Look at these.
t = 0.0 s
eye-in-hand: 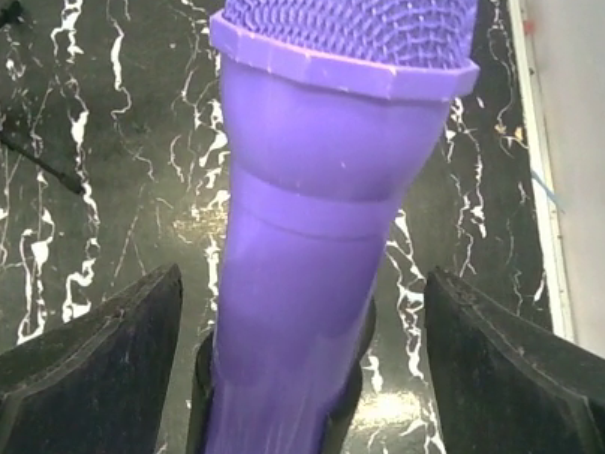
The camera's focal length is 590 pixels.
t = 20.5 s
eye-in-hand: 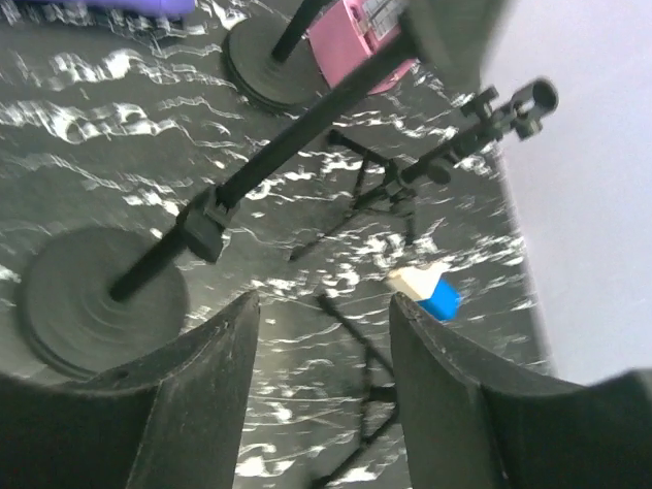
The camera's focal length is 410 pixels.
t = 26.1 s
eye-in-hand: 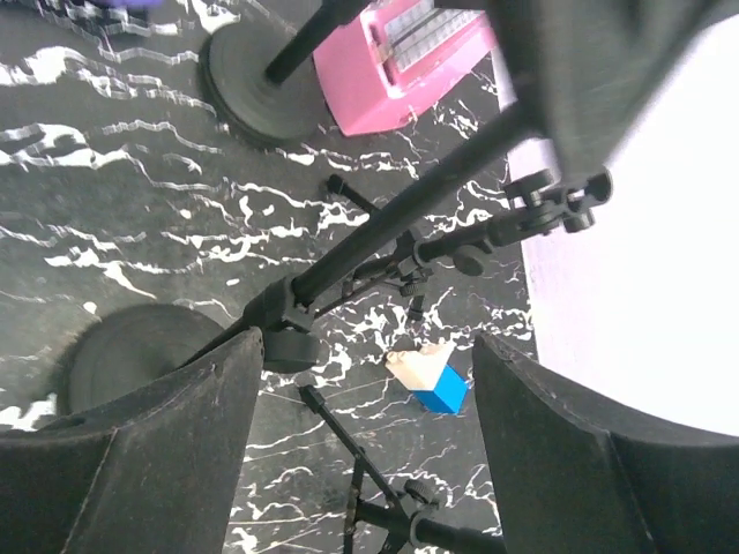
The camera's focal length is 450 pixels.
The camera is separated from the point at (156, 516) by 3.0 in.
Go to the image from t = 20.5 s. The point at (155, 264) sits 9.9 in from the camera.
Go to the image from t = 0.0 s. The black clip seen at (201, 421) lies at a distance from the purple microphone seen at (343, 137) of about 3.4 in.
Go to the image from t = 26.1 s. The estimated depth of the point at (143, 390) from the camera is 3.7 in.
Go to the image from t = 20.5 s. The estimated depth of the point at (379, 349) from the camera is 16.8 in.
